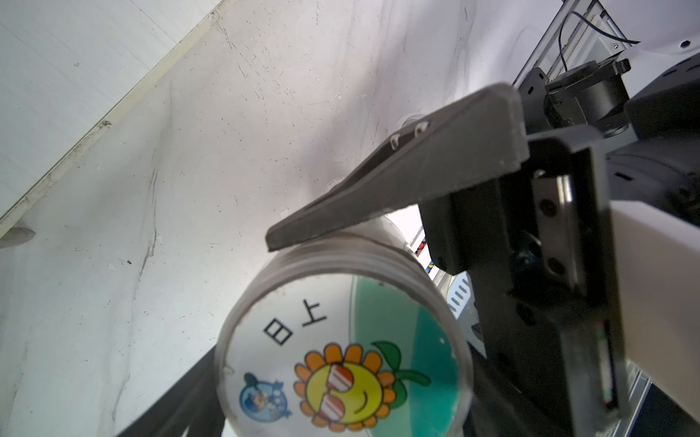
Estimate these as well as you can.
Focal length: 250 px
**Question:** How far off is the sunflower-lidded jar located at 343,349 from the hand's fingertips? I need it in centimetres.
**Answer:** 2.2 centimetres

